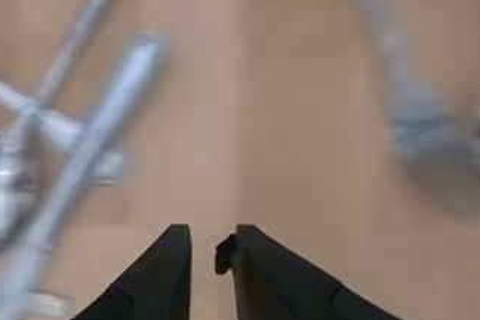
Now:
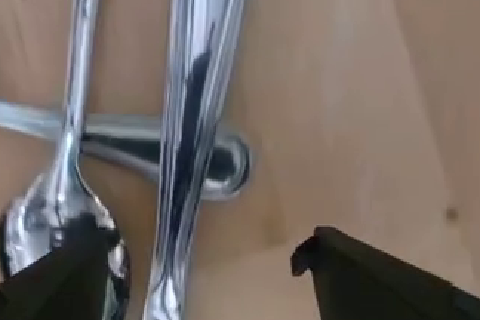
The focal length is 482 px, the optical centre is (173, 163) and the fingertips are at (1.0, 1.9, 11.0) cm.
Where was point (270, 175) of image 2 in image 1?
[134, 181]
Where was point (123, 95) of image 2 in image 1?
[70, 105]
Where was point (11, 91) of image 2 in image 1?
[10, 79]
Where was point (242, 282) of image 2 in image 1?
[92, 240]
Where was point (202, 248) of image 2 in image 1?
[79, 211]
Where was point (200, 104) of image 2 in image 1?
[108, 124]
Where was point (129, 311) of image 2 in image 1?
[19, 236]
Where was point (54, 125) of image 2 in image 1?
[24, 106]
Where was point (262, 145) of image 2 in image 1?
[136, 163]
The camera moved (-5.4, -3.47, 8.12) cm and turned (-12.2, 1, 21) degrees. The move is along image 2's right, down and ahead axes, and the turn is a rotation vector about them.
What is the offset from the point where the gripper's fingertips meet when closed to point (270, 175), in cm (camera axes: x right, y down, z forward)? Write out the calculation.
Match in image 1: (134, 181)
Lens distortion: small
Corrected for the turn = (134, 181) rotated by (12.2, -1, -21) degrees = (116, 94)
Disparity in x = 116 − 270 = -154 px
Pixels from centre = 116 − 173 = -57 px
Depth = (focal length × move right − pixels from centre × move ahead) ÷ disparity = (482 × (-5.4) − (-57) × 8.12) ÷ (-154) = (-2602.8 − (-462.84)) ÷ (-154) = -2139.96 ÷ (-154) = 13.9 cm
Right of the camera = (x − centre x) × depth ÷ focal length = (270 − 173) × 13.9 ÷ 482 = 2.8 cm
Down from the camera = (y − centre y) × depth ÷ focal length = (175 − 163) × 13.9 ÷ 482 = 0.3 cm
From the fingertips = (right, down, depth) − fingertips = (2.8, 0.3, 13.9) − (1.0, 1.9, 11.0) = (1.8, -1.6, 2.9) cm
Between the fingers? no
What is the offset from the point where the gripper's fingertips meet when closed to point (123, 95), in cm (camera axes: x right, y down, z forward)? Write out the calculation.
Match in image 1: (70, 105)
Lens distortion: small
Corrected for the turn = (70, 105) rotated by (12.2, -1, -21) degrees = (23, 44)
Disparity in x = 23 − 123 = -100 px
Pixels from centre = 23 − 173 = -150 px
Depth = (focal length × move right − pixels from centre × move ahead) ÷ disparity = (482 × (-5.4) − (-150) × 8.12) ÷ (-100) = (-2602.8 − (-1218)) ÷ (-100) = -1384.8 ÷ (-100) = 13.8 cm
Right of the camera = (x − centre x) × depth ÷ focal length = (123 − 173) × 13.8 ÷ 482 = -1.4 cm
Down from the camera = (y − centre y) × depth ÷ focal length = (95 − 163) × 13.8 ÷ 482 = -1.9 cm
From the fingertips = (right, down, depth) − fingertips = (-1.4, -1.9, 13.8) − (1.0, 1.9, 11.0) = (-2.4, -3.8, 2.8) cm
Between the fingers? no
